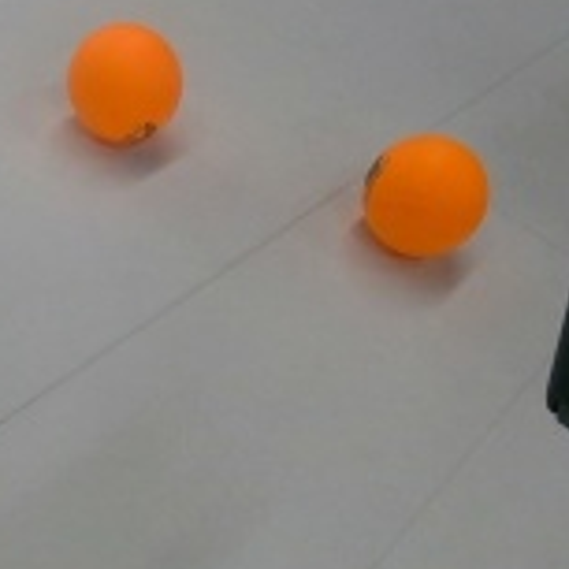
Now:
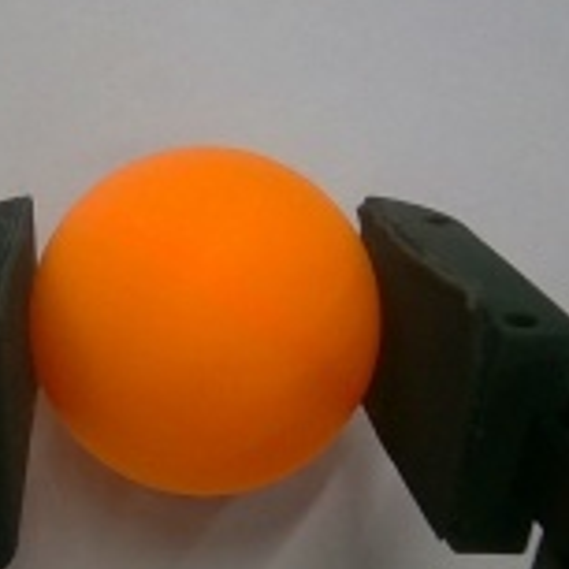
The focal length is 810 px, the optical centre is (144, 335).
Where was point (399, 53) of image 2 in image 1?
[241, 62]
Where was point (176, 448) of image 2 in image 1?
[136, 114]
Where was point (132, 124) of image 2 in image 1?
hidden
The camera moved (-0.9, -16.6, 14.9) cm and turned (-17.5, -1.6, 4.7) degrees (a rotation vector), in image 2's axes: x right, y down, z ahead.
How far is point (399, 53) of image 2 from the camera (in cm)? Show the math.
Same point in image 1: (241, 62)
Lens distortion: small
Corrected for the turn = (241, 62) rotated by (17.5, 1.6, -4.7) degrees = (245, -268)
Parallax in y = -268 - 53 = -321 px
Pixels from centre = -268 - 335 = -603 px
Depth = (focal length × move down - pixels from centre × move ahead) / parallax = (810 × (-16.6) - (-603) × 14.9) / (-321) = (-13446 - (-8984.7)) / (-321) = -4461.3 / (-321) = 13.9 cm
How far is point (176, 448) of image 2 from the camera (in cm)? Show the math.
Same point in image 1: (136, 114)
Lens distortion: small
Corrected for the turn = (136, 114) rotated by (17.5, 1.6, -4.7) degrees = (127, -185)
Parallax in y = -185 - 448 = -633 px
Pixels from centre = -185 - 335 = -520 px
Depth = (focal length × move down - pixels from centre × move ahead) / parallax = (810 × (-16.6) - (-520) × 14.9) / (-633) = (-13446 - (-7748)) / (-633) = -5698 / (-633) = 9.0 cm
